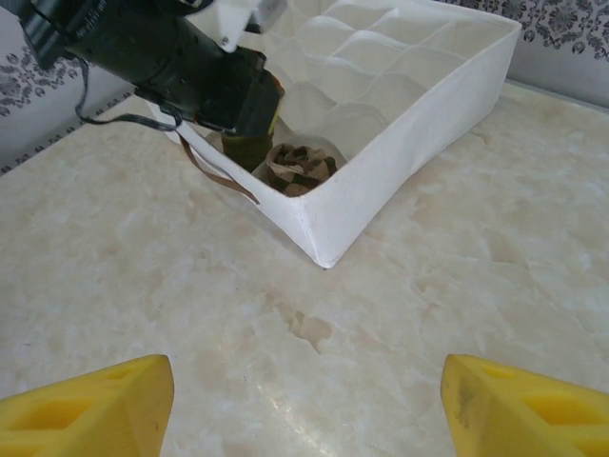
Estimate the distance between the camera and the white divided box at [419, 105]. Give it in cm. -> 33.5
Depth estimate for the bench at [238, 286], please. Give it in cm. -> 37.9
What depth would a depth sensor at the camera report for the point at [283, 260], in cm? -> 38.8
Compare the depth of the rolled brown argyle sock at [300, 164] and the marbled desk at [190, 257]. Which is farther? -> marbled desk
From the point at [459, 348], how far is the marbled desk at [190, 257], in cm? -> 28.1
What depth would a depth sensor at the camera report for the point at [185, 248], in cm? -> 41.8
